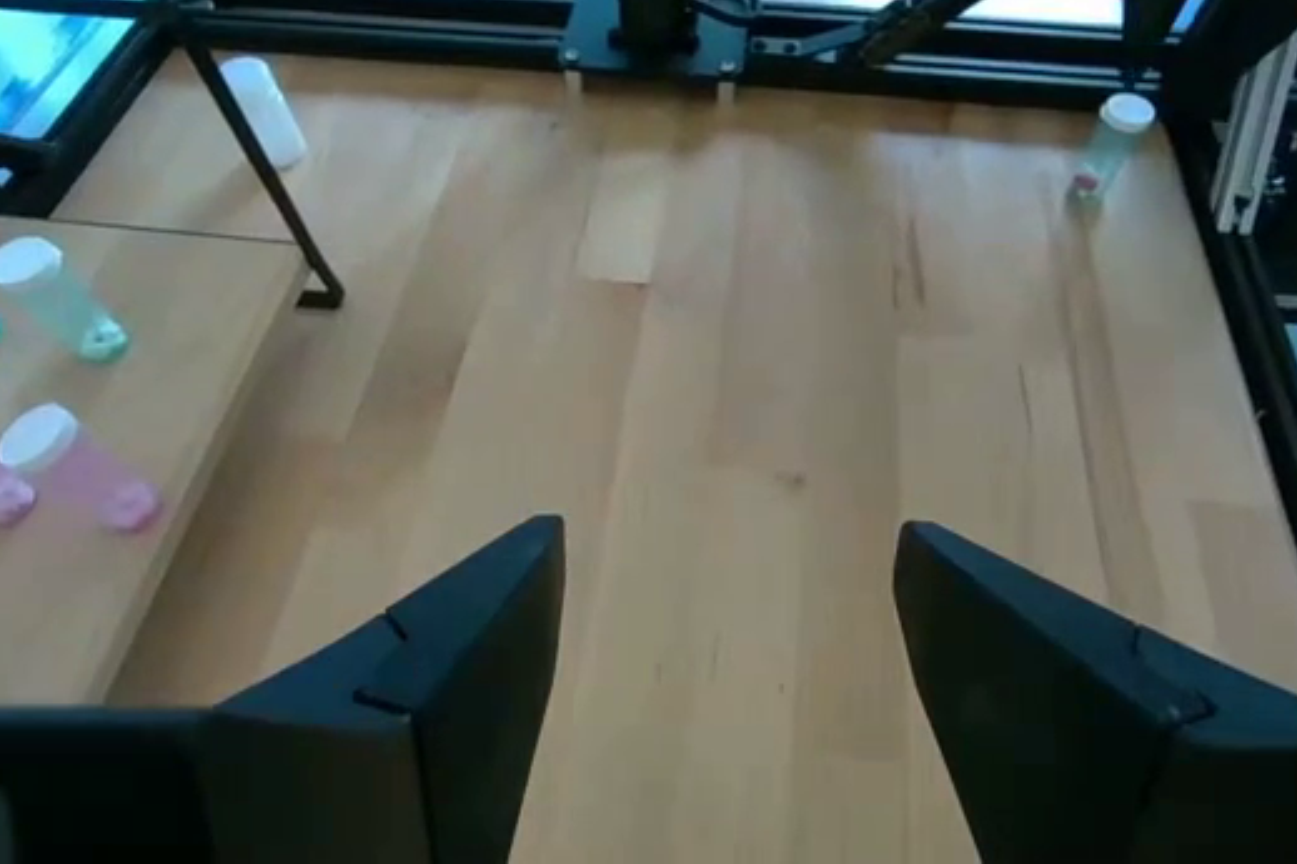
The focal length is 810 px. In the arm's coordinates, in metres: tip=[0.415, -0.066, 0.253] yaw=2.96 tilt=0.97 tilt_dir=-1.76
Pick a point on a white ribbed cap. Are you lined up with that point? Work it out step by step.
White ribbed cap: at (28, 261)
Going straight down, the gripper lands at: (679, 849)
Error right in the picture: about -0.279 m
Error up in the picture: about 0.205 m
Picture right, in the arm's axes = (cos(yaw), sin(yaw)) = (cos(2.96), sin(2.96)) = (-0.984, 0.181)
Picture up, in the arm's axes = (-sin(yaw), cos(yaw)) = (-0.181, -0.984)
Move = error right * picture right + error up * picture up = -0.279 * (-0.984, 0.181) + 0.205 * (-0.181, -0.984) = (0.237, -0.252) m
Goal = tip + move = (0.415, -0.066) + (0.237, -0.252) = (0.652, -0.318) m
Length of the move = sqrt(0.237^2 + (-0.252)^2) = 0.346 m
Lined up (within 0.02 m)? 0.346 >= 0.02, so no
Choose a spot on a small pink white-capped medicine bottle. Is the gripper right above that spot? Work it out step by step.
Small pink white-capped medicine bottle: at (48, 452)
Going straight down, the gripper lands at: (679, 849)
Error right in the picture: about -0.230 m
Error up in the picture: about 0.110 m
Picture right, in the arm's axes = (cos(yaw), sin(yaw)) = (cos(2.96), sin(2.96)) = (-0.984, 0.181)
Picture up, in the arm's axes = (-sin(yaw), cos(yaw)) = (-0.181, -0.984)
Move = error right * picture right + error up * picture up = -0.230 * (-0.984, 0.181) + 0.110 * (-0.181, -0.984) = (0.206, -0.150) m
Goal = tip + move = (0.415, -0.066) + (0.206, -0.150) = (0.621, -0.216) m
Length of the move = sqrt(0.206^2 + (-0.150)^2) = 0.255 m
Lined up (within 0.02 m)? 0.255 >= 0.02, so no
